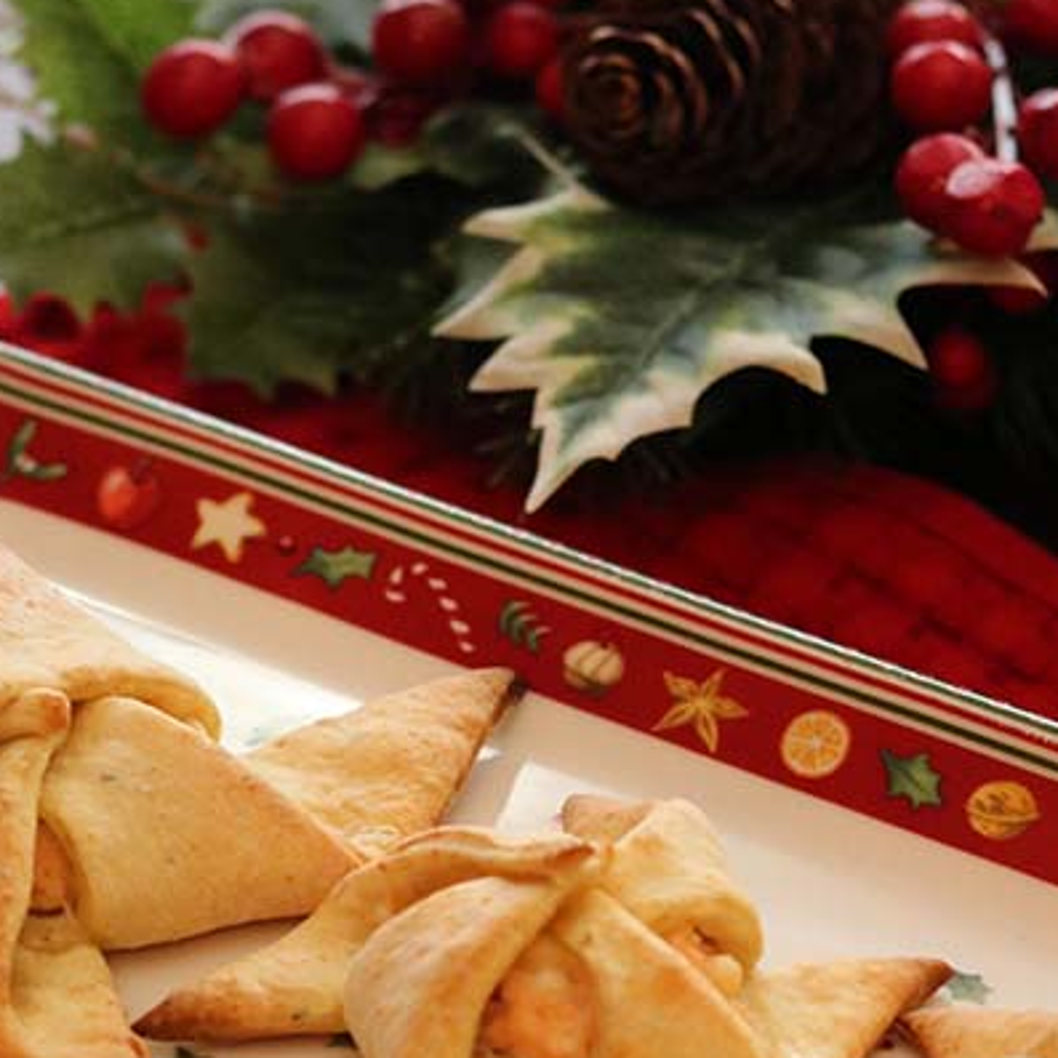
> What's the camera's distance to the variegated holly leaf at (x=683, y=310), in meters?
0.625 m
